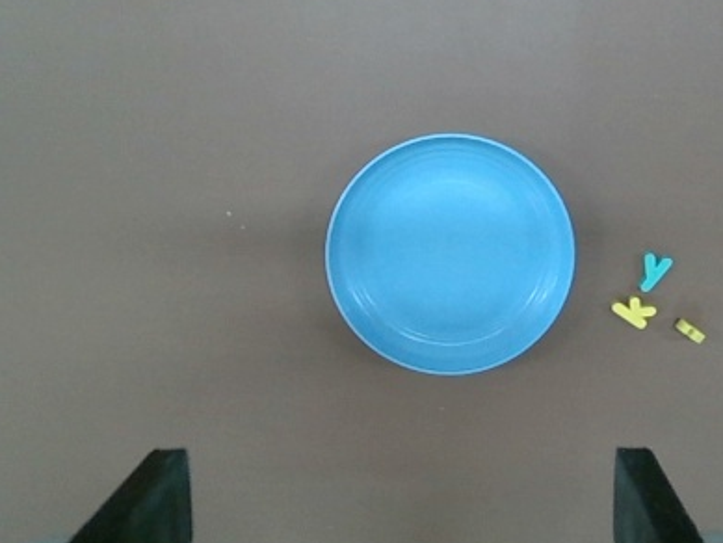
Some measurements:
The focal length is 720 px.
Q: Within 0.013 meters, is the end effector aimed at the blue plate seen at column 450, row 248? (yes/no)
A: No.
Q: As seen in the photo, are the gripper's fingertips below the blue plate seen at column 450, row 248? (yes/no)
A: Yes.
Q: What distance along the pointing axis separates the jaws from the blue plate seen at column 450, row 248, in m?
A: 0.427
